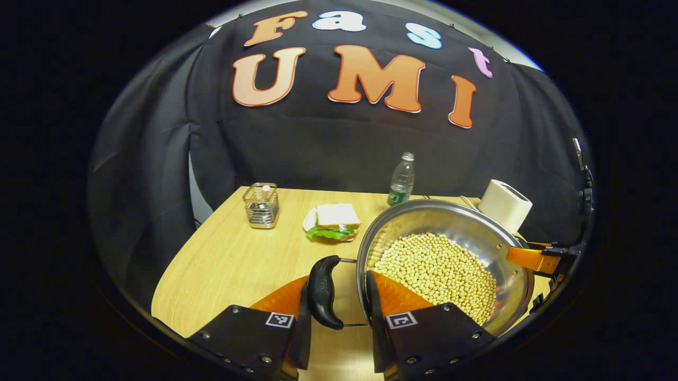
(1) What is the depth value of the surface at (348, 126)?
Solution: 57.4 centimeters.
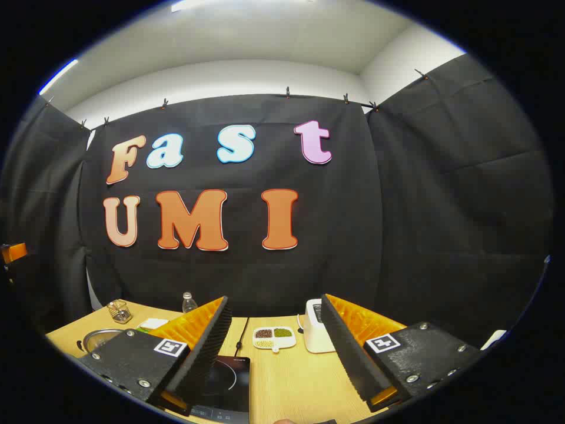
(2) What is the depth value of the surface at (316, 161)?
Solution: 88.9 centimeters.
